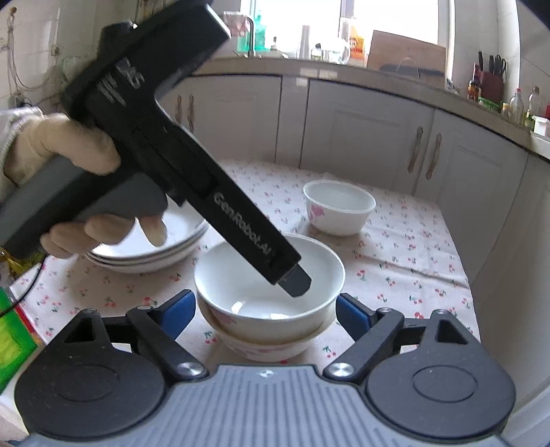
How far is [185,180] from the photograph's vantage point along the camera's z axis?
0.094 meters

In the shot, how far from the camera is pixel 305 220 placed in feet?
1.308

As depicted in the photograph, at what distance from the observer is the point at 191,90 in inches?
31.43

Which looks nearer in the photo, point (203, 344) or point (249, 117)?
point (203, 344)

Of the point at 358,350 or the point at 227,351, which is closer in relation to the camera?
the point at 358,350

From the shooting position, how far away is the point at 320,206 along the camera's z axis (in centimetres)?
33.1

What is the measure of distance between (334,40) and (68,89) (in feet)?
2.681

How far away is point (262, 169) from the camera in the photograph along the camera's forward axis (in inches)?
23.24

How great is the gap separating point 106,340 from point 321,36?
4.495 feet

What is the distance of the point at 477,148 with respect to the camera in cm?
53.0

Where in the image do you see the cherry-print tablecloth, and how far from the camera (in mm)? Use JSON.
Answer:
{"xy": [406, 261], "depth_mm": 321}

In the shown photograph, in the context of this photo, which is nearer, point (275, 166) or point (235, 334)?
point (235, 334)

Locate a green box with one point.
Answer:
(10, 337)

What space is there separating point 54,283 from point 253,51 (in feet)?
3.931

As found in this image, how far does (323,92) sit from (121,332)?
76.9 centimetres

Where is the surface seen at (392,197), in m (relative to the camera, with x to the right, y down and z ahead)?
(0.276, -0.085, 0.509)

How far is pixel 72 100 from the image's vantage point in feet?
0.241

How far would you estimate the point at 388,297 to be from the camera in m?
0.261

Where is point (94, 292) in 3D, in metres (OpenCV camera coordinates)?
(-0.195, 0.064, 0.239)

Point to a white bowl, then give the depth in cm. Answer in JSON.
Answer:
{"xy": [252, 297], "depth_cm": 19.8}

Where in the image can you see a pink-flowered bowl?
(265, 347)
